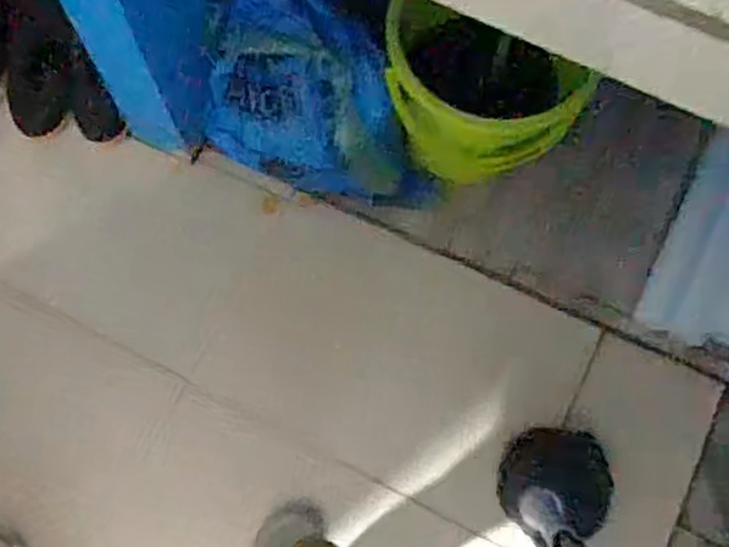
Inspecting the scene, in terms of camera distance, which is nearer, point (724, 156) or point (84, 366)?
point (724, 156)

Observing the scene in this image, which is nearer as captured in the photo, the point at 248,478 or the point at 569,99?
the point at 569,99

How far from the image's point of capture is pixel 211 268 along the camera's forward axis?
145.8cm

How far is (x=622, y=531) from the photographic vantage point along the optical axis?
130.0 centimetres

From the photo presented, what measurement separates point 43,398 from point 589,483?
99.0 centimetres

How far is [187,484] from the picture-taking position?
147.5 cm

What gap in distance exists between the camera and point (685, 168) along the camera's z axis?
1.282 m

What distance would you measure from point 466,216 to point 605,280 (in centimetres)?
26.1

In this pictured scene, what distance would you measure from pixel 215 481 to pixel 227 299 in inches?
14.16

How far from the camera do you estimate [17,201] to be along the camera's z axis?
4.564 feet

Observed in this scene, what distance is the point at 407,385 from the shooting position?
1.399 m

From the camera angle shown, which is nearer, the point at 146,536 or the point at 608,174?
the point at 608,174

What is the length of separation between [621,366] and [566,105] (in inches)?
17.78

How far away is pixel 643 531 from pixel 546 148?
0.653 meters

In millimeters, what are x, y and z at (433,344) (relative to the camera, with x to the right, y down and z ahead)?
(123, 128, 1391)

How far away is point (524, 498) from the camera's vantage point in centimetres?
117.8

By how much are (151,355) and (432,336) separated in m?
0.541

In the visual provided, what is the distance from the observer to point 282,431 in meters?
1.470

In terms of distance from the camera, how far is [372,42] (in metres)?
1.107

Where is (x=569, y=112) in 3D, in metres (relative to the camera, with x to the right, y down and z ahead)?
(0.329, -0.258, 1.267)

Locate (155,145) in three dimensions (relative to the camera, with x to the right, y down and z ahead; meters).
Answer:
(-0.367, -0.224, 1.335)
